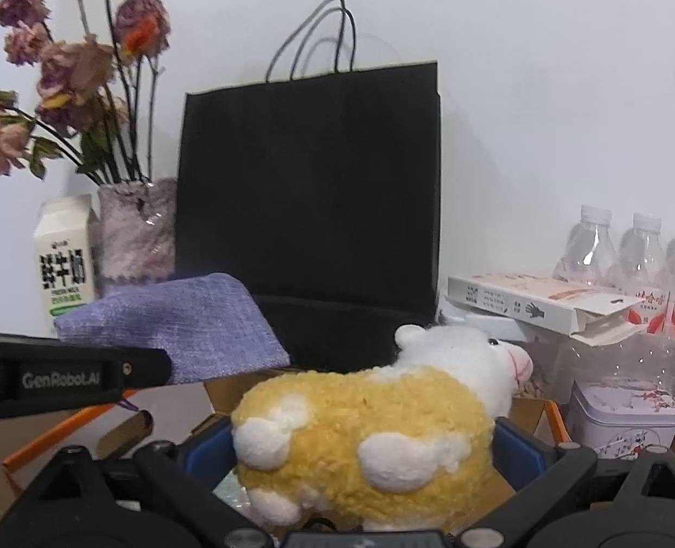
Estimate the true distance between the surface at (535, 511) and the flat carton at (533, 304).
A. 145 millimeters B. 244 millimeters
B
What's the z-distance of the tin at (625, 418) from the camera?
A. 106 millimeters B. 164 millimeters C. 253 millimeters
C
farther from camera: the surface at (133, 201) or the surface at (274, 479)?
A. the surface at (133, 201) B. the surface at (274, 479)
A
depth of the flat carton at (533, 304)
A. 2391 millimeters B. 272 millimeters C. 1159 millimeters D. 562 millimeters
B
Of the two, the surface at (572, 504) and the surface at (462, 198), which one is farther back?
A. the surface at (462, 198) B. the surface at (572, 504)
A
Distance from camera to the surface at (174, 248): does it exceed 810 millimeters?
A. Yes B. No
B
